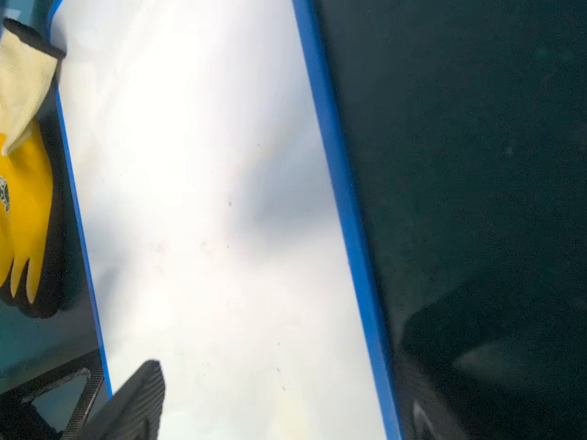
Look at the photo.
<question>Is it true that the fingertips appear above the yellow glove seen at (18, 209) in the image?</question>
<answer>no</answer>
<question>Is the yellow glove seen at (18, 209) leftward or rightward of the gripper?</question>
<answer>left</answer>
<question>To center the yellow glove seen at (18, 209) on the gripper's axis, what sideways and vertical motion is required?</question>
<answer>left: 19.8 cm; down: 2.4 cm</answer>
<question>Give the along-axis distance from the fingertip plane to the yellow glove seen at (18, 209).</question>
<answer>approx. 15.2 cm</answer>
